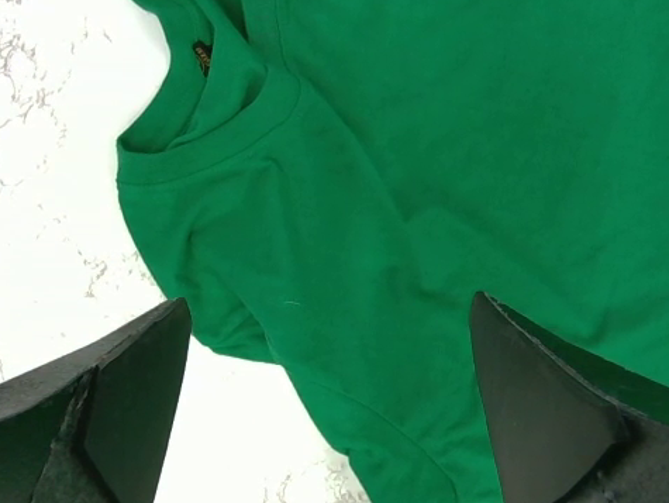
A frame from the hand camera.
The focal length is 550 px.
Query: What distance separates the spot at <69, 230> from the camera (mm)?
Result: approx. 320mm
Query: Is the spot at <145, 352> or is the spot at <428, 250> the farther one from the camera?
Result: the spot at <428, 250>
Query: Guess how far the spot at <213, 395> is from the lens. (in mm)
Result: approx. 325mm
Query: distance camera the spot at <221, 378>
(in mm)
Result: approx. 323mm
